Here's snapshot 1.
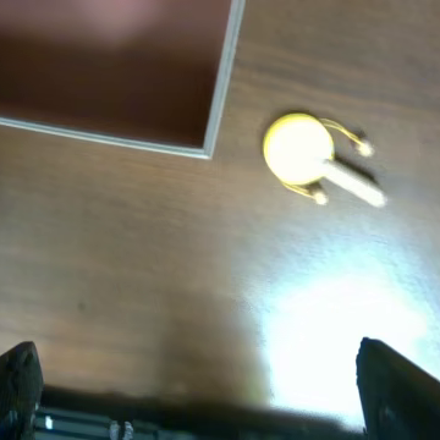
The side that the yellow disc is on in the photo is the right.
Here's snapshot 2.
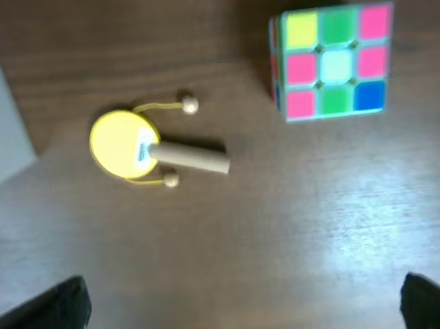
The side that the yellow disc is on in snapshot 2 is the left.
